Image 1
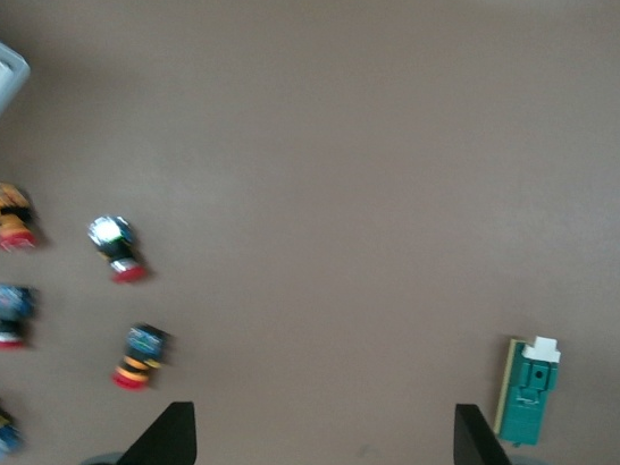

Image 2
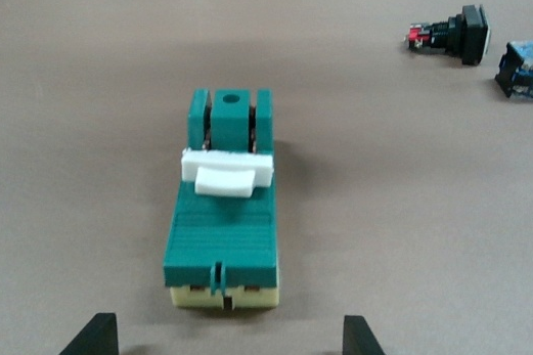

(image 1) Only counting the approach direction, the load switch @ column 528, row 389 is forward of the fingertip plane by 0.336 m.
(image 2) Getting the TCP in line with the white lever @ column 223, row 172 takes 0.003 m left and 0.069 m up.
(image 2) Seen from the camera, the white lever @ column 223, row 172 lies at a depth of 0.166 m.
